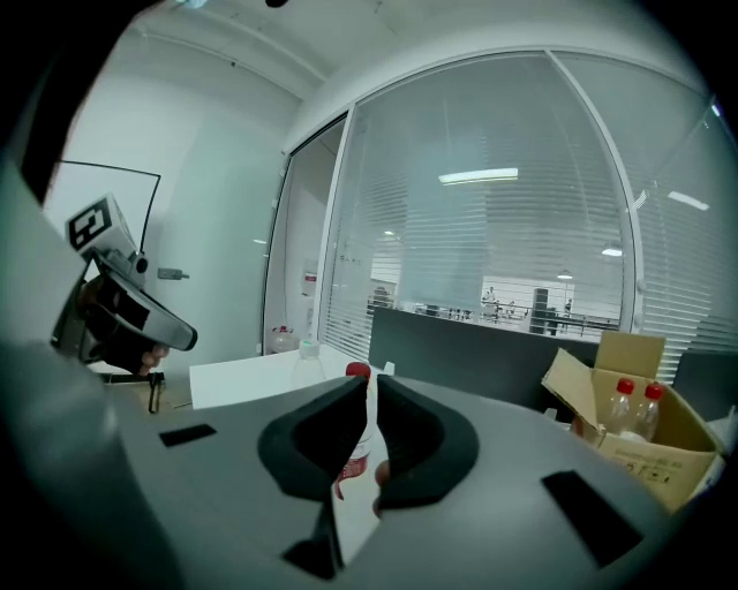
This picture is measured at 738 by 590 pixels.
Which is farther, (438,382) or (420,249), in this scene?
(420,249)

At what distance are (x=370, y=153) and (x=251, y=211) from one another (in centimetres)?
118.2

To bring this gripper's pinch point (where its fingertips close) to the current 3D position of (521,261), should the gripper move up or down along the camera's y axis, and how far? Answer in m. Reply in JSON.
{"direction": "up", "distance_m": 0.139}

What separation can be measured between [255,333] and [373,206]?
60.21 inches

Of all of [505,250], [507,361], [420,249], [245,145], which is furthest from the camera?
[245,145]

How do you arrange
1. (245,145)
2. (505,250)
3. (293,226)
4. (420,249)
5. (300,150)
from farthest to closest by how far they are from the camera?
1. (293,226)
2. (300,150)
3. (245,145)
4. (420,249)
5. (505,250)

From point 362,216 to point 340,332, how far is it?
0.588 metres

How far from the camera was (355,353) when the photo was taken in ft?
2.538

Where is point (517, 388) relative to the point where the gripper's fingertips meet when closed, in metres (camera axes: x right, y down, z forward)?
(0.420, 0.230, 0.258)

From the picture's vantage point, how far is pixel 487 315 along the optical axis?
1.634 feet

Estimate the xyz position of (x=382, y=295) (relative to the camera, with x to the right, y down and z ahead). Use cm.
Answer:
(4.8, 2.8, 73.7)

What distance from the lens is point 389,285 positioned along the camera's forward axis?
0.722 m

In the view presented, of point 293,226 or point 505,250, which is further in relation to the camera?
point 293,226

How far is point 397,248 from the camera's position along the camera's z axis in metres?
0.705

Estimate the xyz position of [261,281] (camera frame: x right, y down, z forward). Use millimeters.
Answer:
(-1027, -67, 1470)

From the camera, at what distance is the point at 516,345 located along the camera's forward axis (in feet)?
1.260

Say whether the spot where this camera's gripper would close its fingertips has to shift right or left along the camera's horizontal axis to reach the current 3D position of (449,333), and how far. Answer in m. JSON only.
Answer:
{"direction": "right", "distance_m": 0.248}

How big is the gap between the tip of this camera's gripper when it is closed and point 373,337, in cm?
57.6

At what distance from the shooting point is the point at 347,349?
31.72 inches

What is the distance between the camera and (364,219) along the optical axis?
2.647 ft

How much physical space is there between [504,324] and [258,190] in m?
1.976

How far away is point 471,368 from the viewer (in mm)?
452

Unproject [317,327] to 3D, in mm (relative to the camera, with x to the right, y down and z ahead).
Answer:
(-290, 213, 912)

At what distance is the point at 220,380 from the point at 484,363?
2.560ft

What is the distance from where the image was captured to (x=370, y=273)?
0.780 metres

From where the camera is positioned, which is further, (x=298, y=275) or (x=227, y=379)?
(x=298, y=275)

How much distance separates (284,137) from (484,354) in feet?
7.857
